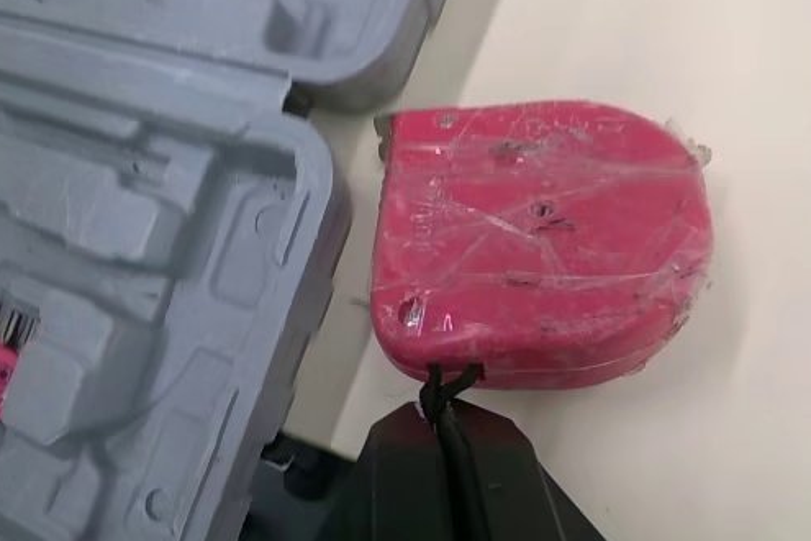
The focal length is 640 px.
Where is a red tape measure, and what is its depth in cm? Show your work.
Pixel: (538, 235)
Edge pixels: (374, 245), (711, 245)
Size in pixels = 711 − 374 = 337 px
True size ≈ 5.5 cm
Distance from the camera = focal length × true size ÷ size in pixels = 640 × 5.5 ÷ 337 = 10.4 cm
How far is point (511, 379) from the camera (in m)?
0.110
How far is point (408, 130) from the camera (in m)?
0.116
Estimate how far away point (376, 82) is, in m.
0.136
